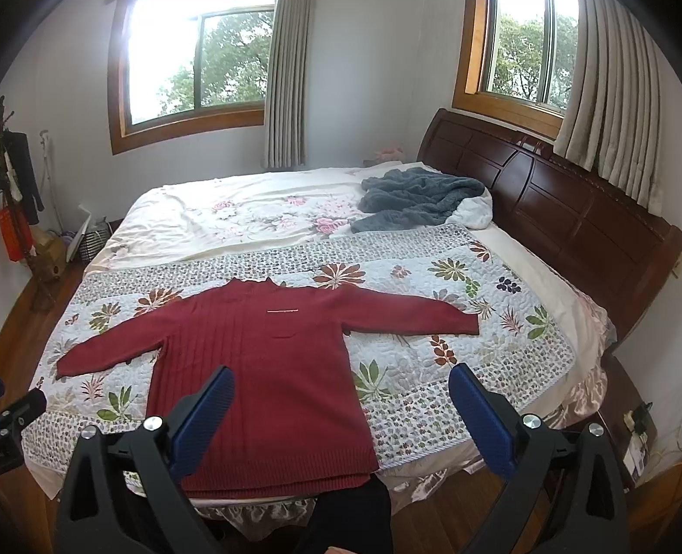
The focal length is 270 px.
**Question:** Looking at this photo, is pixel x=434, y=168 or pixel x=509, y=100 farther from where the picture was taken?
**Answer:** Pixel x=434, y=168.

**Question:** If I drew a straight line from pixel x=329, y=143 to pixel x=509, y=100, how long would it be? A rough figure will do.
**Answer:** ~1.4 metres.

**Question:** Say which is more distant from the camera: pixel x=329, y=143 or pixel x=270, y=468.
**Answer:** Pixel x=329, y=143.

